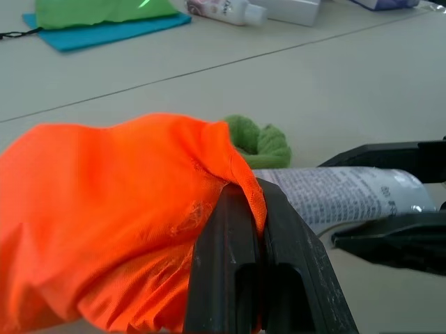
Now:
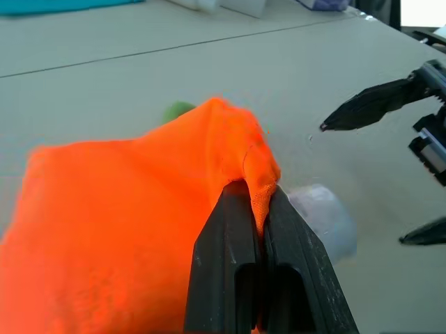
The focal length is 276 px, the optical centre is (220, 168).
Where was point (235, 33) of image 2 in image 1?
[284, 44]
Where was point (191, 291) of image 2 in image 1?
on the gripper
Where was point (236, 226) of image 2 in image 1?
on the gripper
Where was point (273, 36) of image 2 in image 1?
[327, 44]
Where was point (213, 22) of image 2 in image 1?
[260, 36]
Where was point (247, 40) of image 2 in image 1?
[297, 52]
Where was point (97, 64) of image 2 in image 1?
[139, 89]
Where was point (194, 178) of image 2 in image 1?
hidden
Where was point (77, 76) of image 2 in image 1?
[117, 104]
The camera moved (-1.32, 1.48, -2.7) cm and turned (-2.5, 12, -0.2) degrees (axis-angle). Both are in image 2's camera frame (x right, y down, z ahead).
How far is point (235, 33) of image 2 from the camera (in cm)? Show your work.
In image 1: (284, 44)
Lens distortion: small
Without the rotation = (284, 44) rotated by (2.5, -12, 0.2) degrees = (226, 33)
Shift in x = 226 − 235 = -9 px, too small to triangulate
Estimated depth ≈ 41.7 cm
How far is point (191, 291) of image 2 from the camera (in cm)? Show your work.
In image 1: it moves with the camera, so can't triangulate
Estimated depth ≈ 5.7 cm
